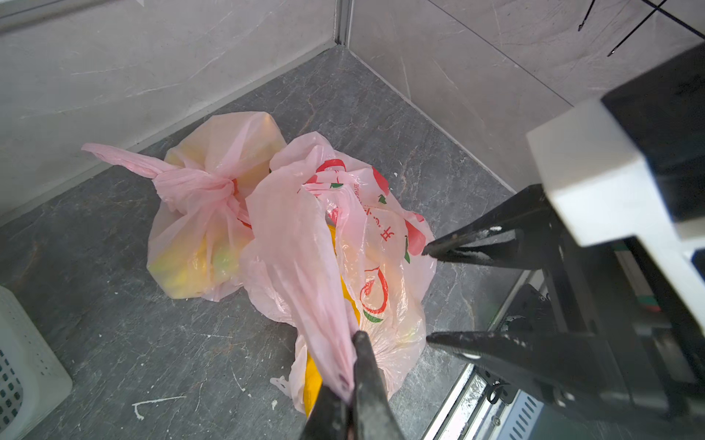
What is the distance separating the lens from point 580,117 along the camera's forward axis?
72 millimetres

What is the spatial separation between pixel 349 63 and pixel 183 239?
1.909 ft

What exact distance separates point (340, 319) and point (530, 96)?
60.9 cm

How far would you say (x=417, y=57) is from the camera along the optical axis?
625 millimetres

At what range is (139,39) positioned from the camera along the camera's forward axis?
414mm

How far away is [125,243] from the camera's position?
16.84 inches

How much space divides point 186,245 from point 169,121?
35.1cm

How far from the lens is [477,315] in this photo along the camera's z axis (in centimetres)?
46.5

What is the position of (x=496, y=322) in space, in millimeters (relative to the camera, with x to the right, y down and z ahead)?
(275, 200, 466)

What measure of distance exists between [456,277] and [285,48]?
653 millimetres

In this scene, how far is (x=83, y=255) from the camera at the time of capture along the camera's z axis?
0.412 metres

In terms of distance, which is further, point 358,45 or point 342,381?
point 358,45

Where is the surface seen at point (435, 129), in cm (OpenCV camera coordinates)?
(21.3, -19.2, 62.7)

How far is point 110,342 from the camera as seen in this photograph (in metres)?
0.373

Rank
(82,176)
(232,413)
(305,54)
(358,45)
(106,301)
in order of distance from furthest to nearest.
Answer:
(358,45) → (305,54) → (82,176) → (106,301) → (232,413)

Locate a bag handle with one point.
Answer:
(301,259)

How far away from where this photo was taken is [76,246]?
0.416m

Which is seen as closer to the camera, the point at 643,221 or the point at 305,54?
the point at 643,221
